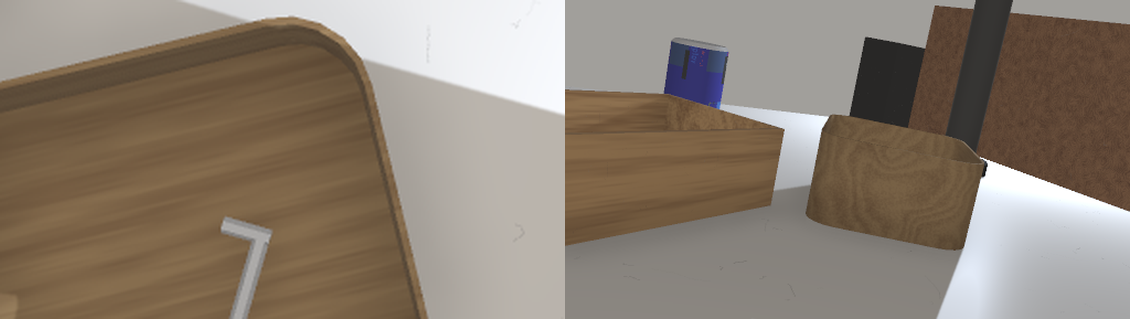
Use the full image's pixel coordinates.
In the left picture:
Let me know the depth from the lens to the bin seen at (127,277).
390 millimeters
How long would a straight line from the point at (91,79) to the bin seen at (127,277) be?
80 millimeters
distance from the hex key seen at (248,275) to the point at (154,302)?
37 millimeters
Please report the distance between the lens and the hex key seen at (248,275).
382 millimeters
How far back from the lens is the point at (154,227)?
389 millimeters
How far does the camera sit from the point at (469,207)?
385 millimeters
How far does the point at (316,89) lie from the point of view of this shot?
384 millimeters
